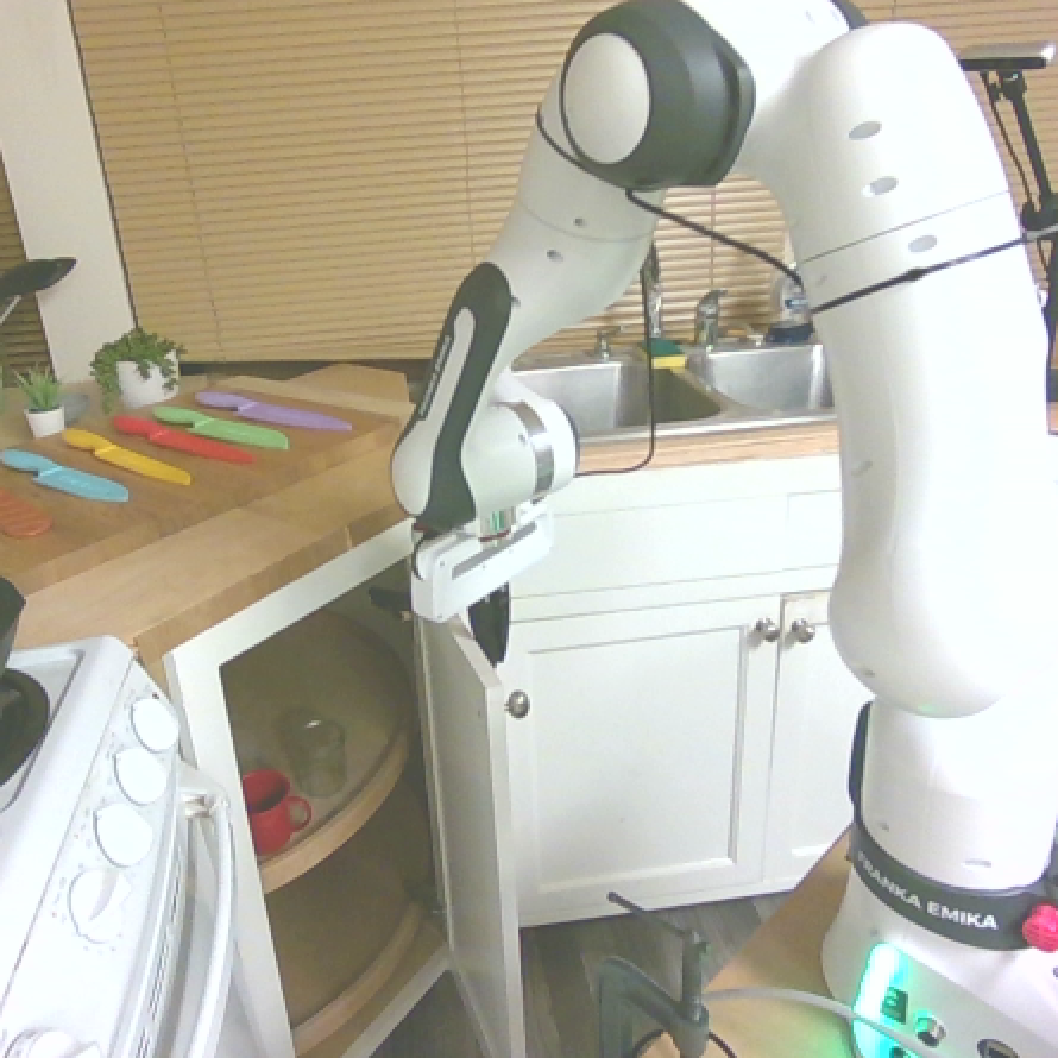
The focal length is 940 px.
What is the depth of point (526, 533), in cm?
104.3
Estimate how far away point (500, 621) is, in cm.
104.4
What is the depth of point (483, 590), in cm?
100.3
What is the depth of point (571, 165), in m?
0.658
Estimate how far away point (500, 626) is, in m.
1.046
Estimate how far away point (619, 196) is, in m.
0.661
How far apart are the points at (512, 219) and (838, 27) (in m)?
0.252
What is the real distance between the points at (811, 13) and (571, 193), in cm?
18.4
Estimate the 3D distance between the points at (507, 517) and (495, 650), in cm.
17.0
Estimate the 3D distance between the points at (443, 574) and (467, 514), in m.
0.139
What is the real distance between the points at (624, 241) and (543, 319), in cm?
8.3
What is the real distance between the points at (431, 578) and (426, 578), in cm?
0.5
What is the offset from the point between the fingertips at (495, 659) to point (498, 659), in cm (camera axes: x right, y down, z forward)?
0.2, -0.2, -1.3
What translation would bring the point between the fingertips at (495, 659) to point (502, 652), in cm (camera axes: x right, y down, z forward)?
0.8, -1.0, -0.9
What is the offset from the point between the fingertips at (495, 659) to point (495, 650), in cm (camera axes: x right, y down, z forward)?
-0.1, -1.4, -1.9
